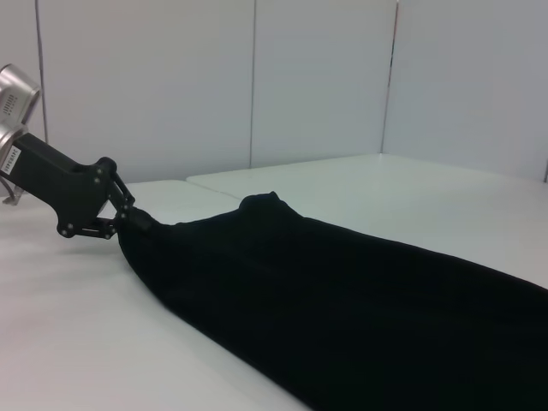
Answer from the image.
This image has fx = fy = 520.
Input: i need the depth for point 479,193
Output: approximately 36.5in
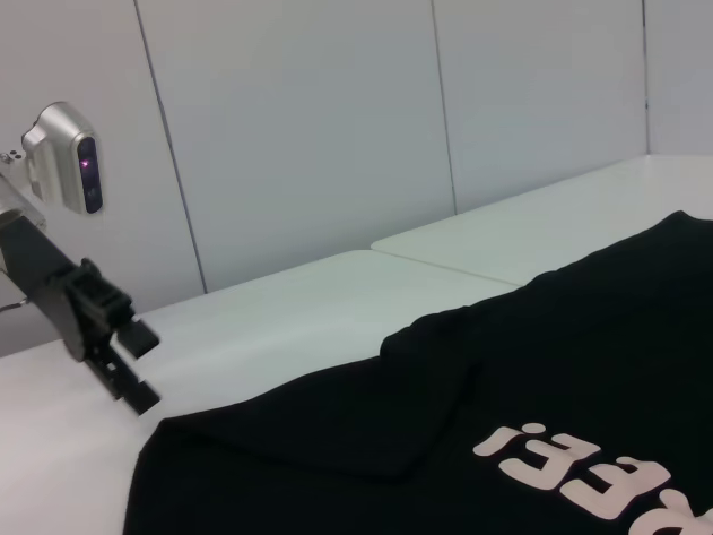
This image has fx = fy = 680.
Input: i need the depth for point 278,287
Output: approximately 31.8in
